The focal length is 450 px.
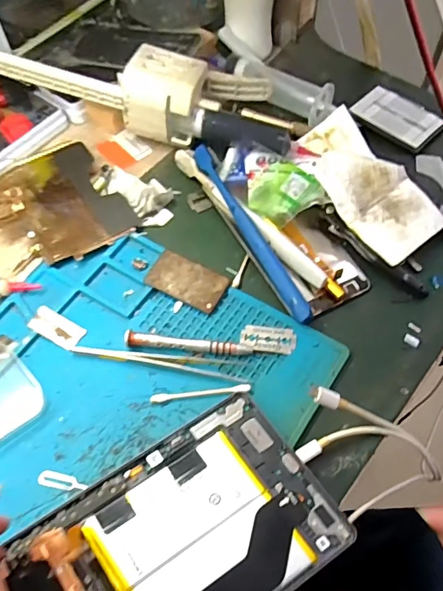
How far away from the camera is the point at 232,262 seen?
1.307 feet

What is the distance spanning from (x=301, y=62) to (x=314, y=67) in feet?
0.061

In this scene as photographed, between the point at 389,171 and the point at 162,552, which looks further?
the point at 389,171

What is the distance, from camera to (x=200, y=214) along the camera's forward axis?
0.431 meters

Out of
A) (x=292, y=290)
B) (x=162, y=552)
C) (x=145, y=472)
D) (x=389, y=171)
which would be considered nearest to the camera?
(x=162, y=552)

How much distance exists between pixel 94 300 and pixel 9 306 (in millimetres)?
65

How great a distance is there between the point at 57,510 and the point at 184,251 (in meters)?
0.232

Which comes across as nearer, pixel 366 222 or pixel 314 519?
pixel 314 519

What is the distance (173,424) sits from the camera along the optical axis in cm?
30.9

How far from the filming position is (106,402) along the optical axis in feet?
1.056

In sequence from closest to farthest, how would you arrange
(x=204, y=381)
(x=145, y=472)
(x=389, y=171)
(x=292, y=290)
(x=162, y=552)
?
(x=162, y=552) → (x=145, y=472) → (x=204, y=381) → (x=292, y=290) → (x=389, y=171)

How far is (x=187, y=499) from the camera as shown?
10.68 inches

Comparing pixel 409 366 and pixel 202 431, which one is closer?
pixel 202 431

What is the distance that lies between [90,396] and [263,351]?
0.131 m

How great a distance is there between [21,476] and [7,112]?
1.174 ft

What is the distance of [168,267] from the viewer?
15.16 inches

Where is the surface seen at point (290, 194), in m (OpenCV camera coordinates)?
(0.058, -0.075, 0.406)

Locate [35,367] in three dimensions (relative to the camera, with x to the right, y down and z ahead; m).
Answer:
(-0.137, 0.057, 0.339)

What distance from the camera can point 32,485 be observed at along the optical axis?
0.285 meters

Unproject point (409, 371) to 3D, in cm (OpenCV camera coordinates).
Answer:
(14.1, 5.8, 33.0)

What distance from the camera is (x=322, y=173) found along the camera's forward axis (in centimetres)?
39.6

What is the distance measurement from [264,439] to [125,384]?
0.363 feet

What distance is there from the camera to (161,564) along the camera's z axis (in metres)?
0.249
